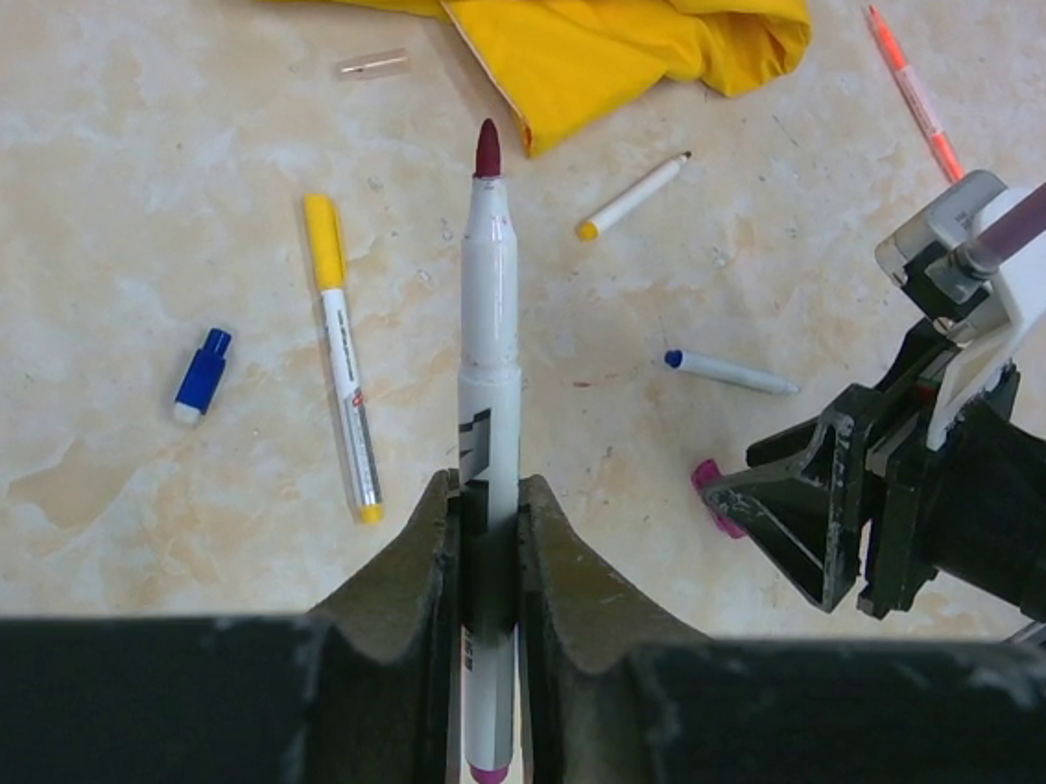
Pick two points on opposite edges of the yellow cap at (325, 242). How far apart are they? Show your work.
True span ~ 4.2 cm
Endpoints: (318, 194), (333, 289)
Span in pixels = sqrt((333 - 318)**2 + (289 - 194)**2) = 96 px
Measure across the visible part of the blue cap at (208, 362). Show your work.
True span ~ 3.2 cm
Endpoints: (190, 406), (222, 331)
Span in pixels = sqrt((222 - 190)**2 + (406 - 331)**2) = 82 px
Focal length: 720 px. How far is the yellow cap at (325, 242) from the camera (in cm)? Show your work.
Depth = focal length * true span / span in pixels = 720 * 4.2 / 96 = 31.5 cm
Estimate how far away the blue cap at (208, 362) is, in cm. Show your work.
Depth = focal length * true span / span in pixels = 720 * 3.2 / 82 = 28.1 cm
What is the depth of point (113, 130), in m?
0.290
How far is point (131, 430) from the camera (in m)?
0.278
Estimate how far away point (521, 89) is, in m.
0.331
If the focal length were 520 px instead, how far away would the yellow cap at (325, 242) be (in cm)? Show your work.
Depth = focal length * true span / span in pixels = 520 * 4.2 / 96 = 22.8 cm
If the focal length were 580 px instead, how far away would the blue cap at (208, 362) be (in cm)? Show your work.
Depth = focal length * true span / span in pixels = 580 * 3.2 / 82 = 22.6 cm
